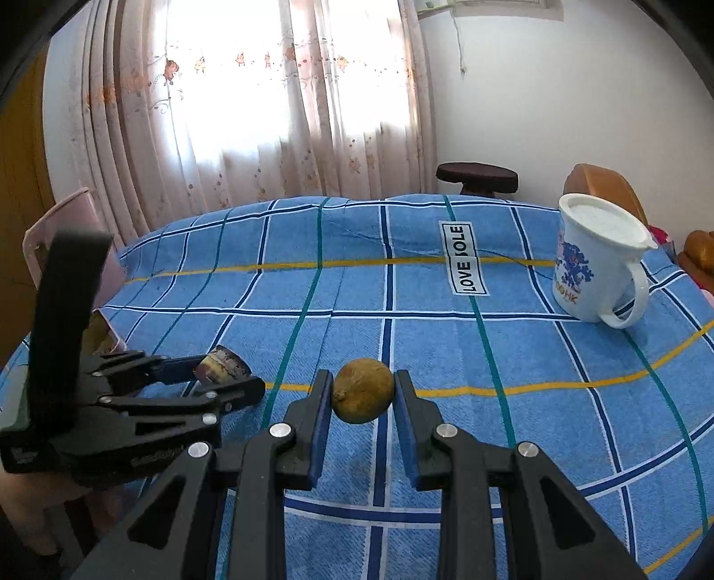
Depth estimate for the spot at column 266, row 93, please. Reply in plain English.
Somewhere near 94.6 cm.
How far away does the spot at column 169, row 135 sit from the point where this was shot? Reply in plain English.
The spot at column 169, row 135 sits about 71.6 cm away.
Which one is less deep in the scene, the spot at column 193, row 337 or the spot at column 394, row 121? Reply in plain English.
I'd say the spot at column 193, row 337.
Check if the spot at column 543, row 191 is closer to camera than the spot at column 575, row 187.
no
